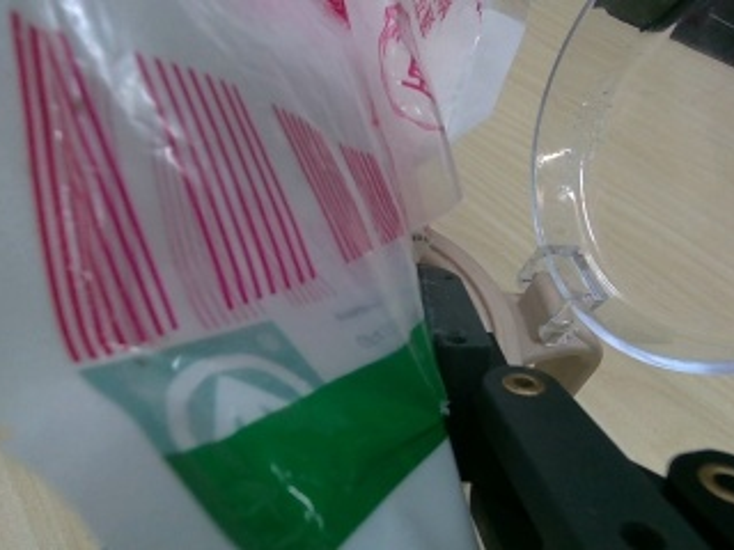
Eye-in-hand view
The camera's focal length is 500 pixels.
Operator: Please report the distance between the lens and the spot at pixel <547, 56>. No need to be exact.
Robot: 0.40 metres.
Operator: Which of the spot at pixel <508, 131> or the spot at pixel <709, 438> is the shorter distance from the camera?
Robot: That's the spot at pixel <709, 438>.
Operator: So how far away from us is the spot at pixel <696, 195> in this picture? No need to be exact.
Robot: I'd estimate 0.30 metres.
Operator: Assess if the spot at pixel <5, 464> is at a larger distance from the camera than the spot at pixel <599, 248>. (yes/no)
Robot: no
